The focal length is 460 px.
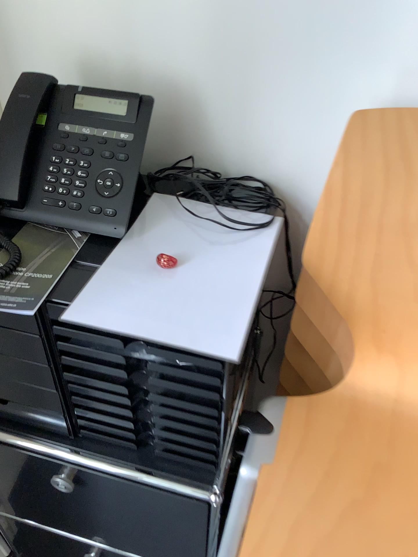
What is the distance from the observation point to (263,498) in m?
0.58

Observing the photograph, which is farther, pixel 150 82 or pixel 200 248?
pixel 150 82

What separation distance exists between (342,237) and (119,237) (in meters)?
0.32

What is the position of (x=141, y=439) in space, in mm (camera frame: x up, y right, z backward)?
(-268, -107, -743)

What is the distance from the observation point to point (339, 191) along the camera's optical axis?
63cm

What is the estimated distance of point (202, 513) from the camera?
2.40 feet

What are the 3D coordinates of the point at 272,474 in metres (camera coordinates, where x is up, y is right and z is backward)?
(-0.26, 0.08, -0.61)

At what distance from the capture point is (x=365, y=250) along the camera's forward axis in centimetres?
66

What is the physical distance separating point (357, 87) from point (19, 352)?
614mm

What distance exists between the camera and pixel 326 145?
71cm

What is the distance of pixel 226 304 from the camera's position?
56 cm

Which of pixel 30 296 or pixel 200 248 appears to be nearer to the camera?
pixel 30 296

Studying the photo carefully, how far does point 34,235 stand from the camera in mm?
664

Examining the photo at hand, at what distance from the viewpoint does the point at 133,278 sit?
594mm

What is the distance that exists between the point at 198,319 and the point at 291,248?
1.16 ft

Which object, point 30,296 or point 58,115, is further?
point 58,115

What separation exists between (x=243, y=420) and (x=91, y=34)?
65 centimetres

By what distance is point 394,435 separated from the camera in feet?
2.25

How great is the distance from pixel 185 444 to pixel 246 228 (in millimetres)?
351

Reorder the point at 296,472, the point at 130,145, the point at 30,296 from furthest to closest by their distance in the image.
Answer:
1. the point at 130,145
2. the point at 296,472
3. the point at 30,296

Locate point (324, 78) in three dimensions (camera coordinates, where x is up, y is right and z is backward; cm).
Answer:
(27, 16, -65)

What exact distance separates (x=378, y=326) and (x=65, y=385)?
482 mm

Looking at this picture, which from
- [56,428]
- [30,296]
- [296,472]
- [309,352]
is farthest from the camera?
[309,352]
